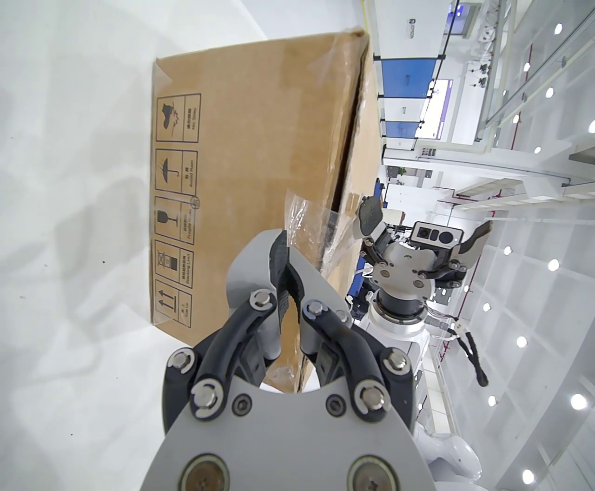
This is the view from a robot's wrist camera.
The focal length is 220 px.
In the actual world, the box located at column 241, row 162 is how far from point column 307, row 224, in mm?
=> Looks like 65 millimetres.
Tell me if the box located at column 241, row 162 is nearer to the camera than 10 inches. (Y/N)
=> Y.
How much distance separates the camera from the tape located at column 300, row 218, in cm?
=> About 14.1 centimetres.
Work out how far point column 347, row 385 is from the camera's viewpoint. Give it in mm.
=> The camera is 64 millimetres from point column 347, row 385.
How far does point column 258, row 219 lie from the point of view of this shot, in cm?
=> Approximately 15.7 centimetres.
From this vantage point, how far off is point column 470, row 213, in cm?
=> Close to 646.1 centimetres.
